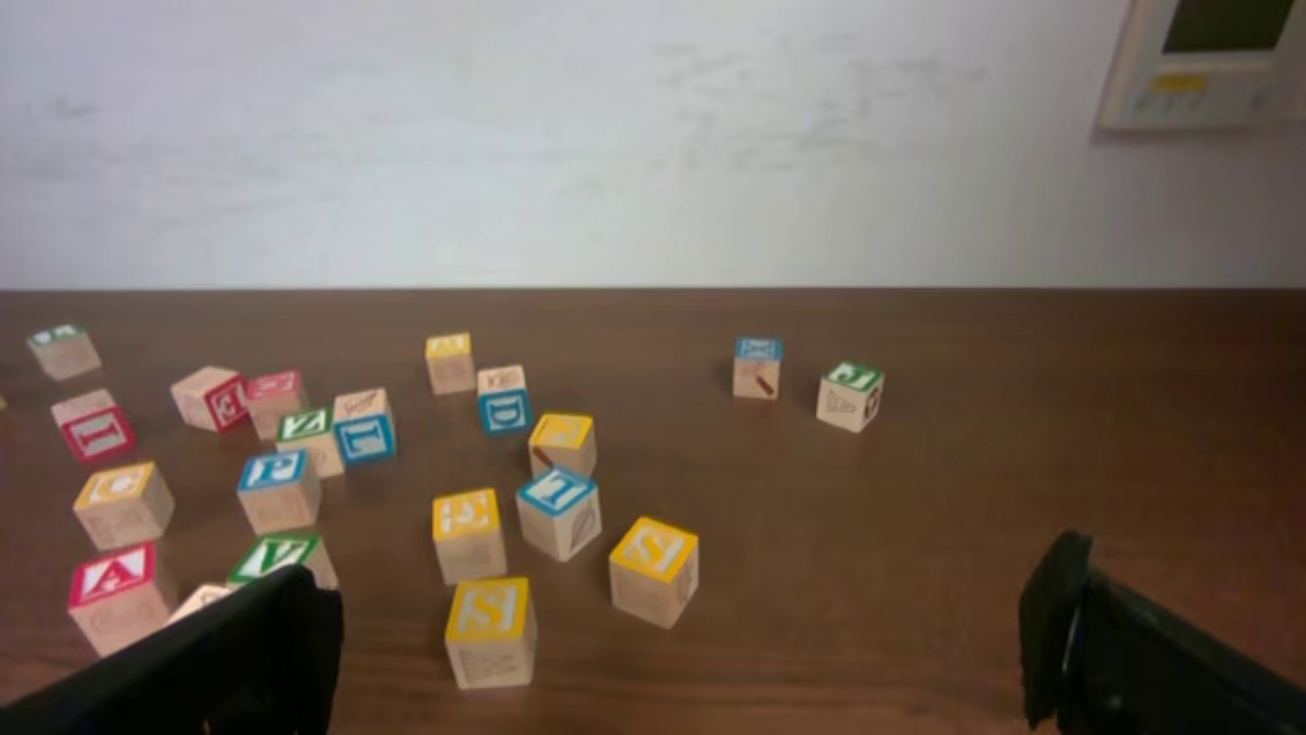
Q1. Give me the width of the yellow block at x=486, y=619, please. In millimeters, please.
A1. 30 mm

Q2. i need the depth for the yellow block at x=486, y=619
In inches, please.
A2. 10.4 in

